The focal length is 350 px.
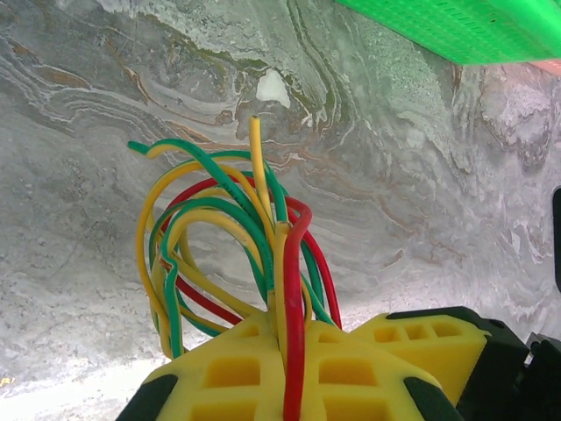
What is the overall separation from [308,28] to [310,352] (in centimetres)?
17.7

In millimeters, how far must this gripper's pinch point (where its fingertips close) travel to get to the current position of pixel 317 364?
25

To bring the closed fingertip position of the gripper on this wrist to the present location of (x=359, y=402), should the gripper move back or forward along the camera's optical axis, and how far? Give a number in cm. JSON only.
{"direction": "back", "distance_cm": 3.5}

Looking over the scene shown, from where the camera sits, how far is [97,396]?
0.134 meters

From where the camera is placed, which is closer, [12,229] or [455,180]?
[12,229]

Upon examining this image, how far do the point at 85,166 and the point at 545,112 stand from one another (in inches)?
20.53

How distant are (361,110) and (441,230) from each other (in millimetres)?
135

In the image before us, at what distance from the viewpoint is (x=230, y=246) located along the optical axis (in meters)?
0.168

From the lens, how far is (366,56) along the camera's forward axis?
0.727 feet

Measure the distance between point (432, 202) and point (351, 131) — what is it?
4.32 inches

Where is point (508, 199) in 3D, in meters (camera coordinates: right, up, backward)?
(0.248, 0.013, -0.377)

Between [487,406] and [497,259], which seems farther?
[497,259]

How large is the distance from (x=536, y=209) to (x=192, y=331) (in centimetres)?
45.7

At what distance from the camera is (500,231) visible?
36.6 cm

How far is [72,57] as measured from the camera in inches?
4.87

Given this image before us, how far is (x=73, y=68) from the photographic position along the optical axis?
0.407 feet

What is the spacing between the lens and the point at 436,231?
0.936 feet

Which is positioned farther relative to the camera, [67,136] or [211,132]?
[211,132]

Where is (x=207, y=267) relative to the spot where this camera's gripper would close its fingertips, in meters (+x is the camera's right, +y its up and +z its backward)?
(-0.037, 0.008, -0.068)

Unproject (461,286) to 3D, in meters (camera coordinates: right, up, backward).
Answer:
(0.164, -0.070, -0.318)

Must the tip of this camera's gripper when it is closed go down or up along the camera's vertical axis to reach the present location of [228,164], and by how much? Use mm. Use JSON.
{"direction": "up", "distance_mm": 57}

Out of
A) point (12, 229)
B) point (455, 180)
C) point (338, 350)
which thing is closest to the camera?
point (338, 350)

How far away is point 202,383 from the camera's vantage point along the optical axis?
0.062 metres

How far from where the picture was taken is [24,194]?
0.384 ft

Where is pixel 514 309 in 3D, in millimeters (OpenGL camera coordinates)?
(273, -116, -404)

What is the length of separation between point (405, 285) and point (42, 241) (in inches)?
9.08

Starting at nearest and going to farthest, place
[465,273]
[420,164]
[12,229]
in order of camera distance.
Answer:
[12,229]
[420,164]
[465,273]
